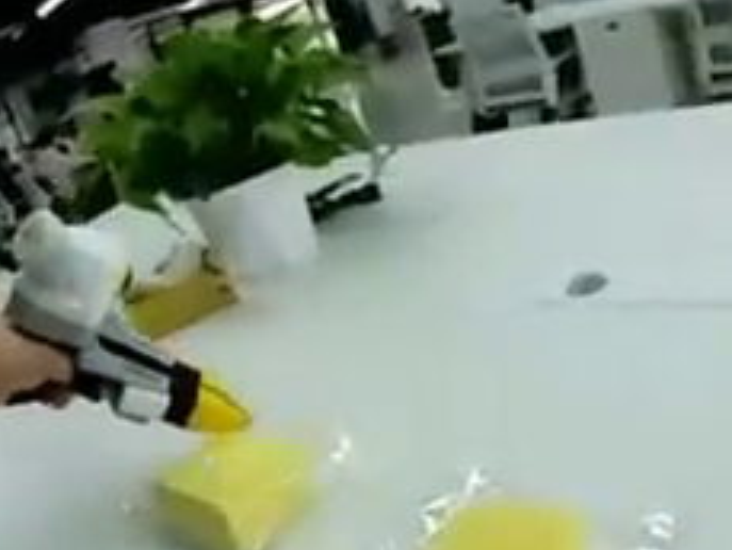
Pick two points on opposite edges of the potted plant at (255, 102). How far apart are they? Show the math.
Actual size ≈ 26.8 cm
Endpoints: (188, 202), (307, 28)
Size in pixels = √((307 - 188)² + (202 - 28)²) = 211 px
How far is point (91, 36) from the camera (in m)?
5.101
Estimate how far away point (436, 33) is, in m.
4.913
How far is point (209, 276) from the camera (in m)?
0.799
